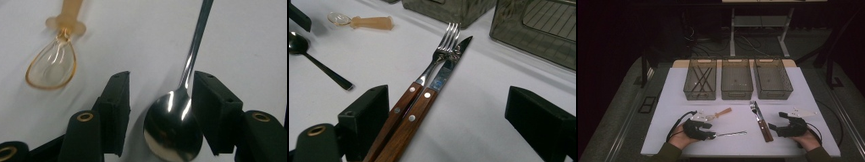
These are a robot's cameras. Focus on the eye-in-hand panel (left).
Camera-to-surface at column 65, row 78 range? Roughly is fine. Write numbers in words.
one hundred twenty-six millimetres
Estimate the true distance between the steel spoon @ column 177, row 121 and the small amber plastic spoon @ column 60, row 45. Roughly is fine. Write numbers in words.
ninety-four millimetres
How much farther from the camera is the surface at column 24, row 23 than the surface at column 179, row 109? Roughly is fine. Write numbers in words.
thirty-two millimetres
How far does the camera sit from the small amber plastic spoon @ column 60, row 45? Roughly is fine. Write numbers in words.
one hundred twenty-nine millimetres
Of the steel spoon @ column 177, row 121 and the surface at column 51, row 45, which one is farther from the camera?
the surface at column 51, row 45
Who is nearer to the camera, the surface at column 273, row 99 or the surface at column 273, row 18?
the surface at column 273, row 99
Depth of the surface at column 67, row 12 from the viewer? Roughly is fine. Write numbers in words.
one hundred thirty-three millimetres
